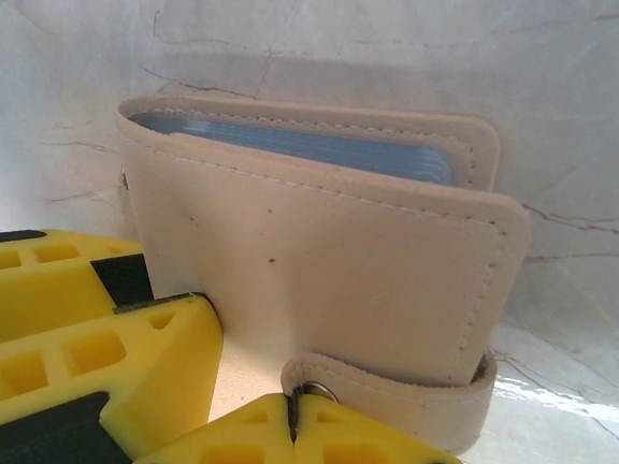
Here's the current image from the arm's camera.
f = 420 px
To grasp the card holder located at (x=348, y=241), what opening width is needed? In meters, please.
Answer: 0.054 m.
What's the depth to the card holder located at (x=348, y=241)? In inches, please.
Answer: 2.7 in.
